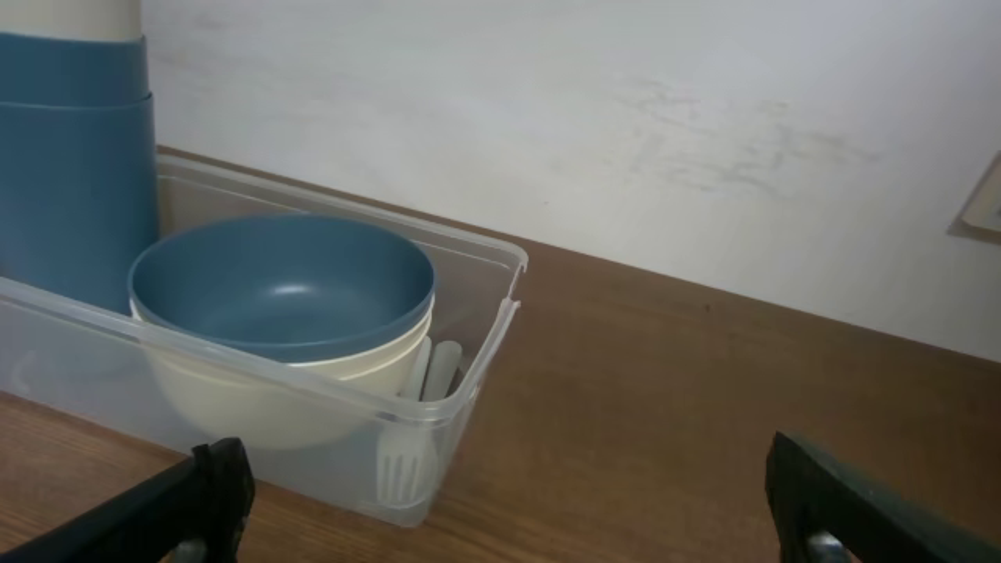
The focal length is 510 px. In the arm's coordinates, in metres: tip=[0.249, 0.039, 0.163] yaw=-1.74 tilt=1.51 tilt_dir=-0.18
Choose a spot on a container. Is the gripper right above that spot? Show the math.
Container: pixel (96, 385)
Where the gripper would land: below the picture
Error right in the picture: about -0.193 m
Error up in the picture: about 0.140 m
Picture right, in the arm's axes = (cos(yaw), sin(yaw)) = (cos(-1.74), sin(-1.74)) = (-0.168, -0.986)
Picture up, in the arm's axes = (-sin(yaw), cos(yaw)) = (0.986, -0.168)
Move = error right * picture right + error up * picture up = -0.193 * (-0.168, -0.986) + 0.140 * (0.986, -0.168) = (0.170, 0.167) m
Goal = tip + move = (0.249, 0.039) + (0.170, 0.167) = (0.419, 0.206) m
Length of the move = sqrt(0.170^2 + 0.167^2) = 0.238 m
Lined up (within 0.02 m)? 0.238 >= 0.02, so no
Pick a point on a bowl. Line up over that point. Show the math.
Bowl: pixel (301, 288)
Where the gripper would land: below the picture
Error right in the picture: about -0.126 m
Error up in the picture: about 0.258 m
Picture right, in the arm's axes = (cos(yaw), sin(yaw)) = (cos(-1.74), sin(-1.74)) = (-0.168, -0.986)
Picture up, in the arm's axes = (-sin(yaw), cos(yaw)) = (0.986, -0.168)
Move = error right * picture right + error up * picture up = -0.126 * (-0.168, -0.986) + 0.258 * (0.986, -0.168) = (0.276, 0.081) m
Goal = tip + move = (0.249, 0.039) + (0.276, 0.081) = (0.525, 0.120) m
Length of the move = sqrt(0.276^2 + 0.081^2) = 0.288 m
Lined up to begin with (within 0.02 m)? 0.288 >= 0.02, so no
